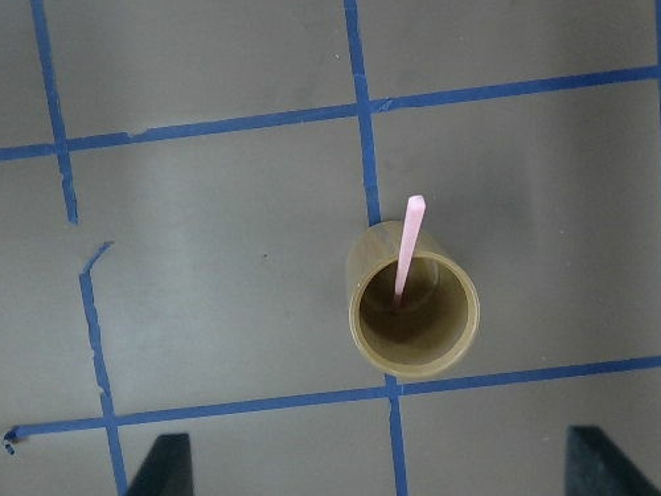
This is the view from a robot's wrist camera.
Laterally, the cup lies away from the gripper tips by 1.9 inches to the right.
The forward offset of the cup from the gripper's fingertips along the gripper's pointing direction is 10.7 inches.
